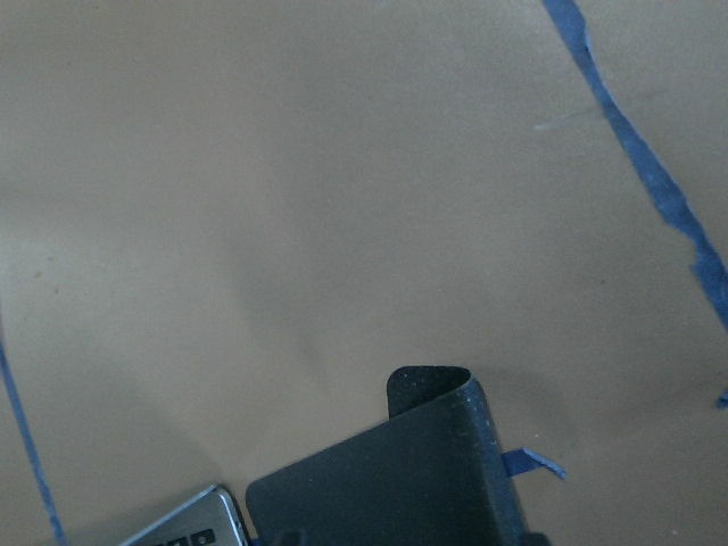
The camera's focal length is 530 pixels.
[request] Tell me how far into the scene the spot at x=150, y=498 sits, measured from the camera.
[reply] 305 millimeters
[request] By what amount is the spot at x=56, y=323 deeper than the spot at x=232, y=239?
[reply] 60 millimeters
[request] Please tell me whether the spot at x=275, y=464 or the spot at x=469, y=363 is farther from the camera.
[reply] the spot at x=275, y=464
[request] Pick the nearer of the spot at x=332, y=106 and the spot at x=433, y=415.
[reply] the spot at x=433, y=415
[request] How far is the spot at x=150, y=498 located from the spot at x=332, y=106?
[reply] 244 millimeters
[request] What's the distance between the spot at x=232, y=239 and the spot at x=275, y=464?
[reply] 119 millimeters
